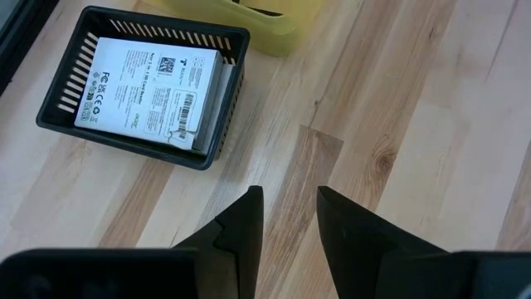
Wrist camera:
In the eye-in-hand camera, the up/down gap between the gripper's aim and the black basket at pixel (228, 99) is 2.3 centimetres up.
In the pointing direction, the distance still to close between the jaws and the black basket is 10.9 centimetres.
